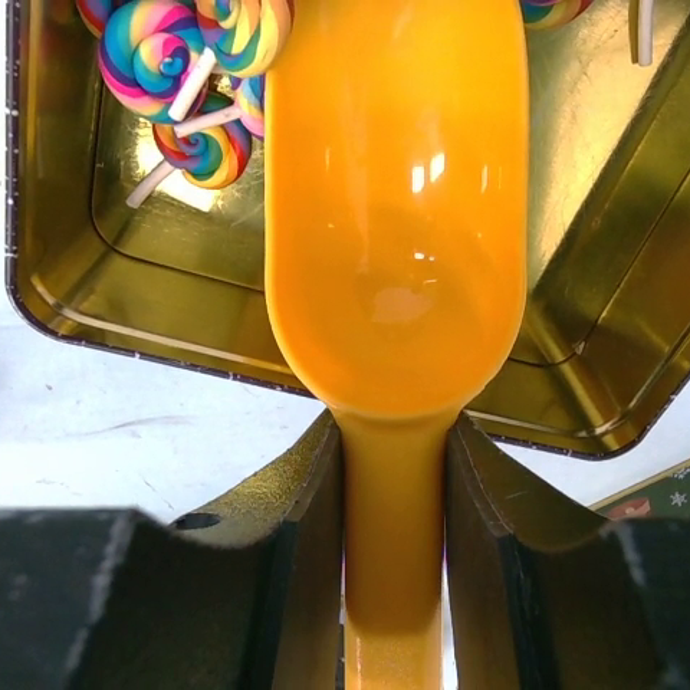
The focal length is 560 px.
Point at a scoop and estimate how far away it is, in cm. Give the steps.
Position in the image: (397, 125)
Edges: (279, 344), (512, 344)
Apparent span = 512 − 279 = 233 px
Actual span ≈ 5.2 cm
Distance = focal length × actual span ÷ apparent span = 560 × 5.2 ÷ 233 = 12.5 cm
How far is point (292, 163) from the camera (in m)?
0.125
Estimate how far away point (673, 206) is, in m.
0.173
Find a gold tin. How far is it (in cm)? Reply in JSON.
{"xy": [682, 171], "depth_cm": 17.0}
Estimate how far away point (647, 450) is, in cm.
24.8
